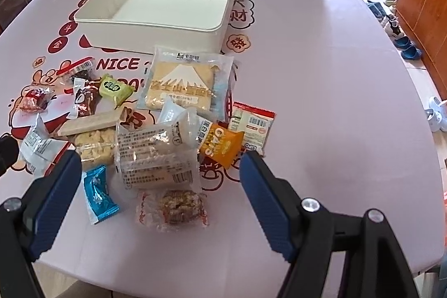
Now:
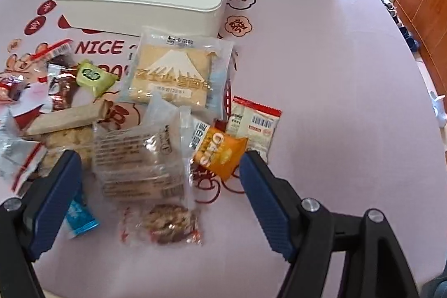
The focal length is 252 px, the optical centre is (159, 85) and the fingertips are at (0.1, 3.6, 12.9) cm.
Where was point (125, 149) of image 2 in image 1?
[143, 142]
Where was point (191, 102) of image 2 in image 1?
[197, 106]
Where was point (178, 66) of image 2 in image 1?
[186, 78]
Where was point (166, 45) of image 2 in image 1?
[175, 61]
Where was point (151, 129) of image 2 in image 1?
[165, 125]
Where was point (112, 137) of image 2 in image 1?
[133, 133]
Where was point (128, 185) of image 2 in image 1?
[145, 172]
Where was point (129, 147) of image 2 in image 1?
[146, 140]
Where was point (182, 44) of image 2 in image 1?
[190, 59]
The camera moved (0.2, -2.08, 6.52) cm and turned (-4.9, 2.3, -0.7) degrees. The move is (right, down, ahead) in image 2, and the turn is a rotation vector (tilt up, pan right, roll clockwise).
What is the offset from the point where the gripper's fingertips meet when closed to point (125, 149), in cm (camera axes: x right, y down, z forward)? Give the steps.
Match in image 1: (143, 142)
Lens distortion: small
With the camera's turn undone = (143, 142) rotated by (4.9, -2.3, 0.7) degrees = (133, 120)
Shift in y = 120 - 149 = -29 px
Pixels from centre = 120 - 85 = 35 px
Depth = (focal length * move down - pixels from centre * move ahead) / shift = (252 * (-2.08) - 35 * 6.52) / (-29) = (-524.16 - 228.2) / (-29) = -752.36 / (-29) = 25.9 cm
Right of the camera: about -3.6 cm
Down from the camera: about 6.8 cm
Offset = (right, down, depth) - fingertips = (-3.6, 6.8, 25.9) - (0.1, 3.6, 12.9) = (-3.7, 3.2, 13.0) cm
Is that point where the fingertips would close? no
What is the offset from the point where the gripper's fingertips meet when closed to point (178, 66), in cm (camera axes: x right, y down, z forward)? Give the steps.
Match in image 1: (186, 78)
Lens distortion: small
With the camera's turn undone = (186, 78) rotated by (4.9, -2.3, 0.7) degrees = (176, 57)
Shift in y = 57 - 66 = -9 px, too small to triangulate
Depth by eye: about 34.8 cm
Right of the camera = (x - centre x) * depth / focal length = (178 - 159) * 34.8 / 252 = 2.6 cm
Down from the camera = (y - centre y) * depth / focal length = (66 - 85) * 34.8 / 252 = -2.6 cm
Offset = (right, down, depth) - fingertips = (2.6, -2.6, 34.8) - (0.1, 3.6, 12.9) = (2.5, -6.2, 21.9) cm
Is that point where the fingertips would close? no
